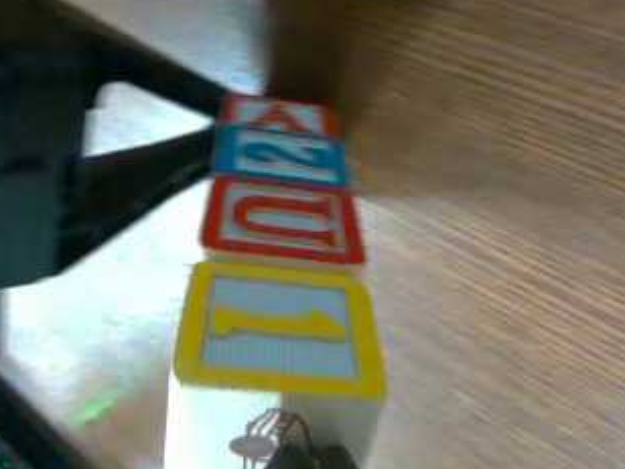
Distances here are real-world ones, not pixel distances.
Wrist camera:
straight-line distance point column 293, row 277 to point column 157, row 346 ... 19.1 cm
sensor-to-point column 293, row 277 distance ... 11.9 cm
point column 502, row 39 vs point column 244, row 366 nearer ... point column 244, row 366
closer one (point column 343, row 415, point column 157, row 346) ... point column 343, row 415
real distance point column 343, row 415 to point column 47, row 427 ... 36.3 cm
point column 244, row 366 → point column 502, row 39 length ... 10.3 cm
